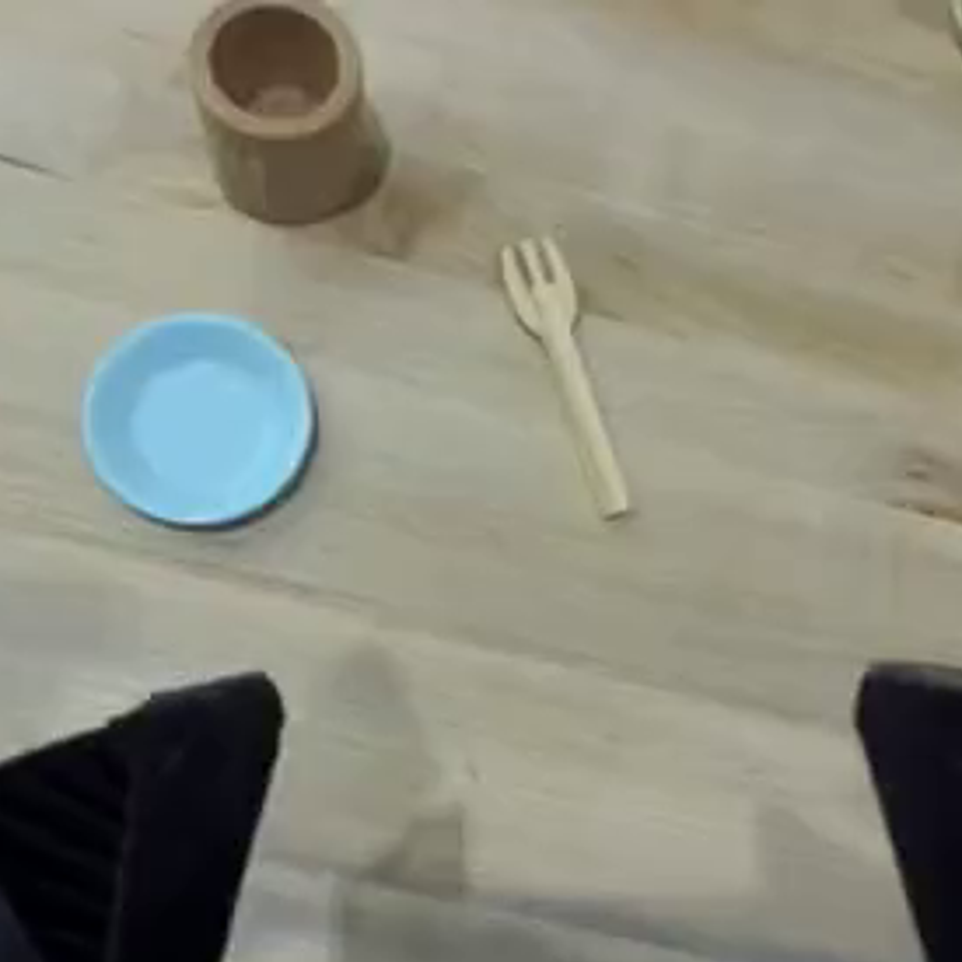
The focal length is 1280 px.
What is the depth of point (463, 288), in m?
0.486
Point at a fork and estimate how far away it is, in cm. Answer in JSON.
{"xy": [536, 278], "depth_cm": 48.5}
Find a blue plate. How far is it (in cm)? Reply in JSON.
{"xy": [197, 400], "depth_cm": 45.8}
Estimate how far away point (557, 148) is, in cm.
50.5
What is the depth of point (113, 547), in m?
0.447
